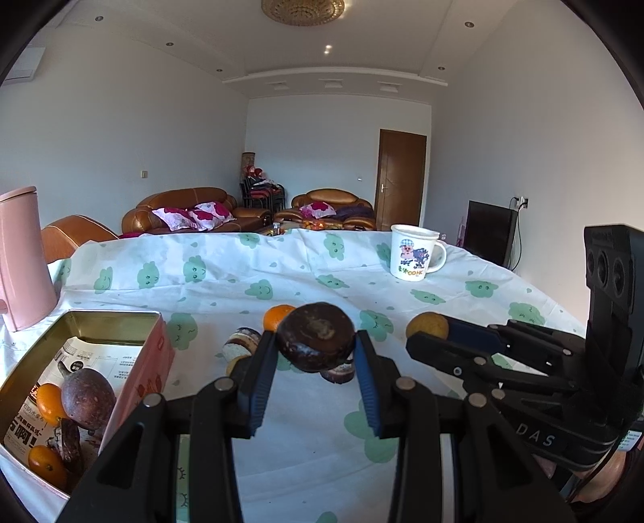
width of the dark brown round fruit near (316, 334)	3.5 cm.
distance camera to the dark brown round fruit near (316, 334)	11.0 cm.
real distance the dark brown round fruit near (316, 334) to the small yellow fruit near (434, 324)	8.2 cm.
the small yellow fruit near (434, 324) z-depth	14.1 cm.
